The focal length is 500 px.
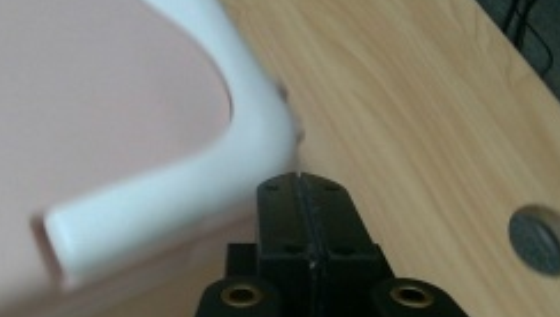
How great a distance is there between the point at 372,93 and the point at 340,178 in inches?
2.91

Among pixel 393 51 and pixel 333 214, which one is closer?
pixel 333 214

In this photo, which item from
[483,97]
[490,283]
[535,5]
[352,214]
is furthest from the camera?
[535,5]

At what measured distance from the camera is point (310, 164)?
32.5 centimetres

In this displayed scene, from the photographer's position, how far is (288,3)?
1.267 ft

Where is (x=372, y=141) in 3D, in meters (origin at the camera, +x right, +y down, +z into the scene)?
(0.061, -0.011, 0.341)

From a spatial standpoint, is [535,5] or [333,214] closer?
[333,214]

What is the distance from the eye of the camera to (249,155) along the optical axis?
0.562ft

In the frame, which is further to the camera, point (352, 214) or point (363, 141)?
point (363, 141)

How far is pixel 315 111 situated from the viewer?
344mm

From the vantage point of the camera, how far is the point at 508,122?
369mm

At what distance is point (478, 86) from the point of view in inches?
15.00

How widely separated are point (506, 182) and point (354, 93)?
0.118 metres

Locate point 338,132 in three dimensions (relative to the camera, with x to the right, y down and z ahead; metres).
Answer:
(0.038, -0.017, 0.339)

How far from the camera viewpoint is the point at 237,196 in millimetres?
168

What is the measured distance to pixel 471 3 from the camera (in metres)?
0.422

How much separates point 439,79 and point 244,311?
0.341 meters

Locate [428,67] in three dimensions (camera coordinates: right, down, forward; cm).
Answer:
(10.8, -6.6, 38.0)

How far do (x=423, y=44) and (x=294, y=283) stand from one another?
345 millimetres

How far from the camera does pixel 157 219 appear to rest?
0.157m

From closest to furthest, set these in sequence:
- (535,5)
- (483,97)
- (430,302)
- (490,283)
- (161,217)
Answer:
(430,302) < (161,217) < (490,283) < (483,97) < (535,5)

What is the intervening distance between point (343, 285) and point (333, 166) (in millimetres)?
249

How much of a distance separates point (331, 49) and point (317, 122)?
0.215ft
